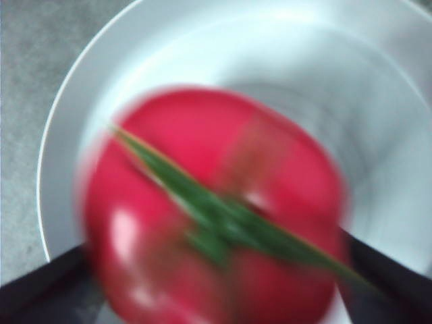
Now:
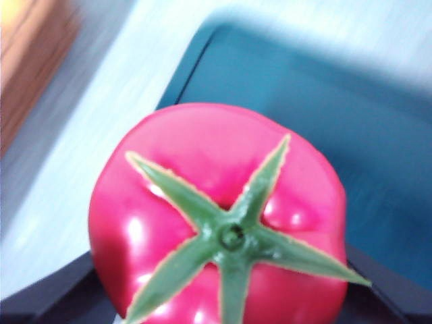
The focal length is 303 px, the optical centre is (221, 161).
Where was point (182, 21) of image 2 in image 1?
out of view
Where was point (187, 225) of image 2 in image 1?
moved
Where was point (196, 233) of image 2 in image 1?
moved
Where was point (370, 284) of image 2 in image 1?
on the gripper
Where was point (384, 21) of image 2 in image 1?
out of view
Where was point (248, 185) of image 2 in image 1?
moved
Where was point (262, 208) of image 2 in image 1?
moved
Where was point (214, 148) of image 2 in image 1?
moved
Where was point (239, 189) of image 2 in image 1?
moved
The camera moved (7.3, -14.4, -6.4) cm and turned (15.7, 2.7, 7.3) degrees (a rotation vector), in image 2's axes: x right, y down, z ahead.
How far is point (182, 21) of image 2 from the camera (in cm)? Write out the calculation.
Same point in image 1: out of view, so can't triangulate
Depth by eye ≈ 24.1 cm
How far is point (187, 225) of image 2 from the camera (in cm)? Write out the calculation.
Same point in image 1: it moved, so can't triangulate
Depth by eye ≈ 6.8 cm
